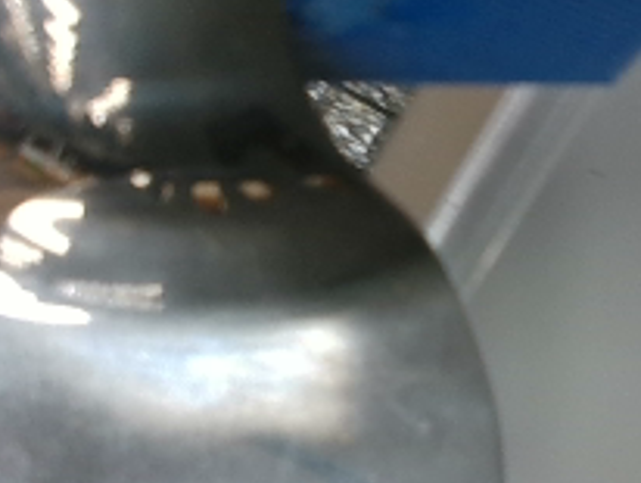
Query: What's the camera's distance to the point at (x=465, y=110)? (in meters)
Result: approximately 0.144 meters
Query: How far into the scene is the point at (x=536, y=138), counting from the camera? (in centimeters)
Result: approximately 14.4 centimeters
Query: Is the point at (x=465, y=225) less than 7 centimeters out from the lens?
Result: no
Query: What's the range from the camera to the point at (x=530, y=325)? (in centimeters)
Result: approximately 15.7 centimeters
